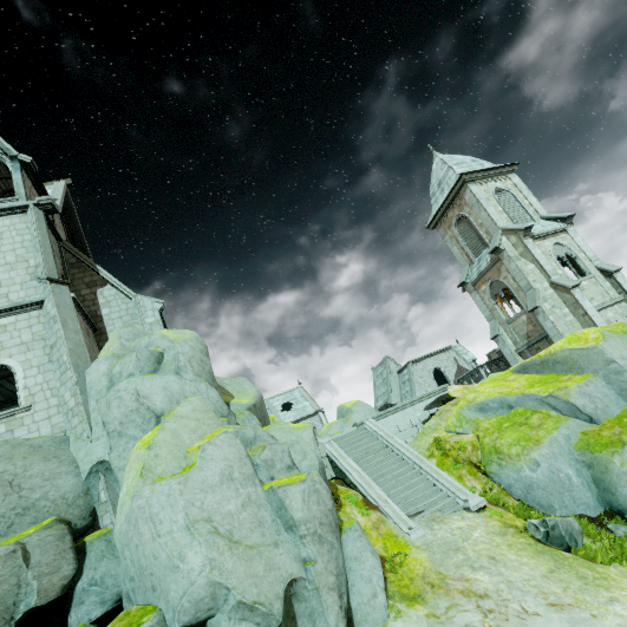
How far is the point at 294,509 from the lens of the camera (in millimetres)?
8900

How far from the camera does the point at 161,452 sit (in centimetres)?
886

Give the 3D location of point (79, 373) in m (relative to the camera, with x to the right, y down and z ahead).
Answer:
(-8.49, 2.25, 13.64)

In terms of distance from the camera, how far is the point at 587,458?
44.9 feet

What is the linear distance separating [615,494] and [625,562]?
9.81 ft

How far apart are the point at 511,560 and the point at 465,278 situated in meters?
22.4

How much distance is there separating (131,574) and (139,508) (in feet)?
4.78

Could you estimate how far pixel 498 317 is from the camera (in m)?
27.9

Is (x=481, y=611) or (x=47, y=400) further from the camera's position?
(x=47, y=400)

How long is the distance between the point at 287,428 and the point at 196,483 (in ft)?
19.3

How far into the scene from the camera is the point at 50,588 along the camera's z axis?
893cm

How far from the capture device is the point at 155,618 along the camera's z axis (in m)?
6.85

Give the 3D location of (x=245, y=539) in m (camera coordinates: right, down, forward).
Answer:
(-1.49, 4.93, 7.93)

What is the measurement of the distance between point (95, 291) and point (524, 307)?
86.1ft

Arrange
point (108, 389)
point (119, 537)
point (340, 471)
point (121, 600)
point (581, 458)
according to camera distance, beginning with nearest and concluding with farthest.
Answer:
1. point (119, 537)
2. point (121, 600)
3. point (108, 389)
4. point (581, 458)
5. point (340, 471)

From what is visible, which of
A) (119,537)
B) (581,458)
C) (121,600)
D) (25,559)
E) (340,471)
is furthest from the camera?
(340,471)

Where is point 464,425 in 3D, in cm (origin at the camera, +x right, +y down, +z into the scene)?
(727, 546, 1784)

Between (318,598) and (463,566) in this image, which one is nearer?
(318,598)

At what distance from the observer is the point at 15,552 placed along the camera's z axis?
858cm

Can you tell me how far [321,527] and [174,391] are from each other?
6.39m

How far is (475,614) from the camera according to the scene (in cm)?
892

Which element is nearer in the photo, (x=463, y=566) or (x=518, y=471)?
(x=463, y=566)

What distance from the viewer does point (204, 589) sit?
6836 mm
